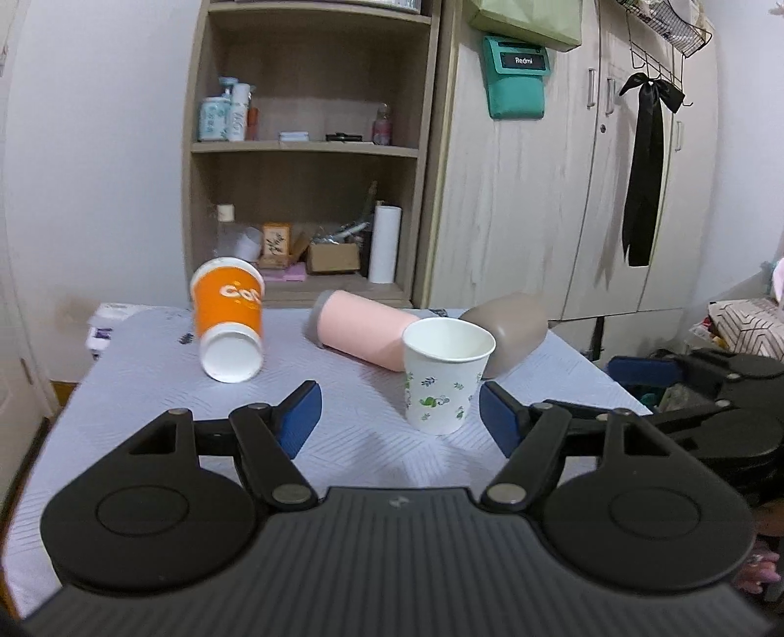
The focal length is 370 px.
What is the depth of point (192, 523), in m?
0.05
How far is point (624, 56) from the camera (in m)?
0.62
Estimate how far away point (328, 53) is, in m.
0.77
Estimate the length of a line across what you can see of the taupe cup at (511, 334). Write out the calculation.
True size: about 7.1 cm
Edges: (496, 298), (522, 361)
Size in the image = sqrt((522 - 496)^2 + (361 - 298)^2) = 68 px
